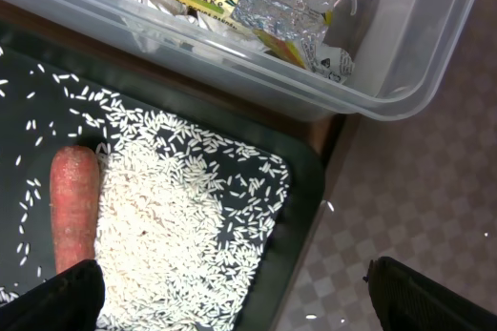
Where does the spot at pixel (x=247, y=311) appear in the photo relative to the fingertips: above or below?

below

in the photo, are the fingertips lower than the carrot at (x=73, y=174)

yes

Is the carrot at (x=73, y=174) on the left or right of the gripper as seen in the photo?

left

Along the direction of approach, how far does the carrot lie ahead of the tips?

around 8.7 cm

